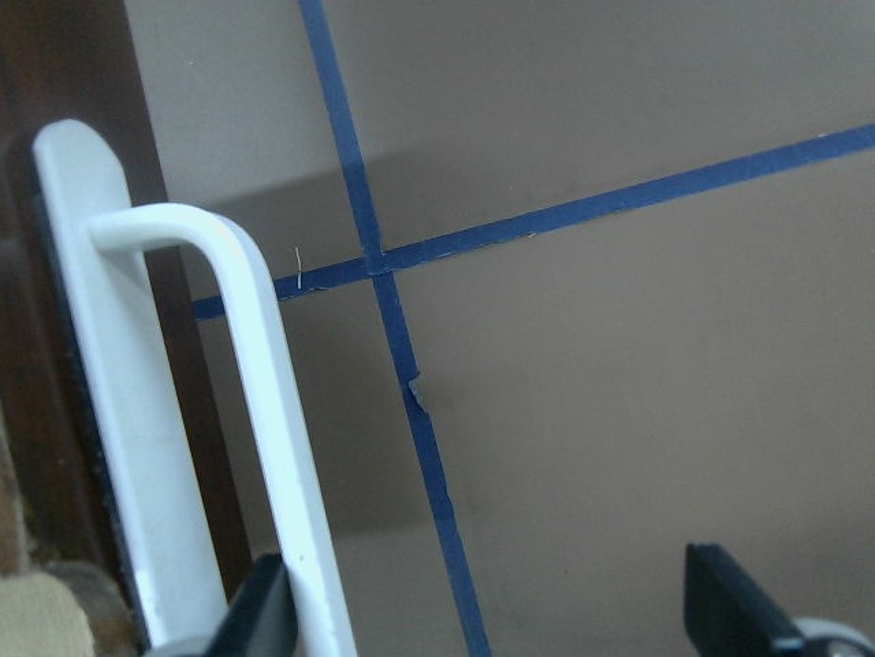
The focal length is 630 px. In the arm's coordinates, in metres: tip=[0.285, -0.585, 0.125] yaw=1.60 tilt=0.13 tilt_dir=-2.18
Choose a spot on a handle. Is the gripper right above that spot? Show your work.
Handle: at (101, 233)
Going straight down, the gripper lands at: (496, 453)
Offset right in the image ≈ -0.086 m
Offset up in the image ≈ 0.082 m
Image right, in the arm's axes = (cos(yaw), sin(yaw)) = (cos(1.60), sin(1.60)) = (-0.029, 1.000)
Image up, in the arm's axes = (-sin(yaw), cos(yaw)) = (-1.000, -0.029)
Move = offset right × image right + offset up × image up = -0.086 × (-0.029, 1.000) + 0.082 × (-1.000, -0.029) = (-0.080, -0.088) m
Target = tip + move = (0.285, -0.585) + (-0.080, -0.088) = (0.205, -0.673) m
Distance to move = √((-0.080)² + (-0.088)²) = 0.119 m
Lined up (within 0.02 m)? 0.119 ≥ 0.02, so no
